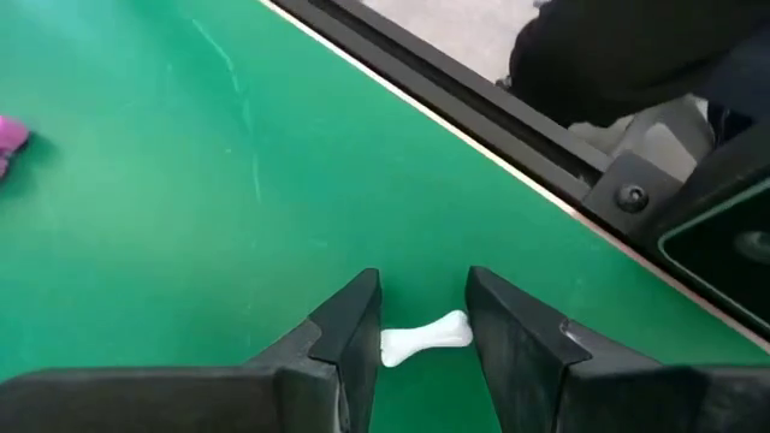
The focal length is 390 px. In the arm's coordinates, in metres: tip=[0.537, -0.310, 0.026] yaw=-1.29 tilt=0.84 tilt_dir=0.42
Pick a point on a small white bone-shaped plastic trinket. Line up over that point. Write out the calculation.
Small white bone-shaped plastic trinket: pixel (427, 340)
Where the gripper would land: (425, 292)
Offset right in the image ≈ 0.000 m
Offset up in the image ≈ -0.015 m
Image right, in the arm's axes = (cos(yaw), sin(yaw)) = (cos(-1.29), sin(-1.29)) = (0.277, -0.961)
Image up, in the arm's axes = (-sin(yaw), cos(yaw)) = (0.961, 0.277)
Move = offset right · image right + offset up · image up = 0.000 · (0.277, -0.961) + (-0.015) · (0.961, 0.277) = (-0.014, -0.004) m
Target = tip + move = (0.537, -0.310) + (-0.014, -0.004) = (0.523, -0.314) m
Distance to move = √((-0.014)² + (-0.004)²) = 0.015 m
Lined up before the move (within 0.02 m)? 0.015 < 0.02, so yes
